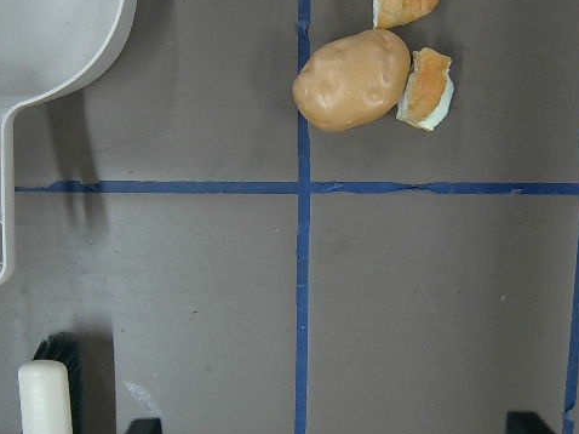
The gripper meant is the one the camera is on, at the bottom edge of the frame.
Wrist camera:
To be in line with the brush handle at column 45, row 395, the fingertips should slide 206 millimeters left.
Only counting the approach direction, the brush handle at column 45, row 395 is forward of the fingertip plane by 276 millimeters.
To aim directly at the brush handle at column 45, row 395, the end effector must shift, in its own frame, down.
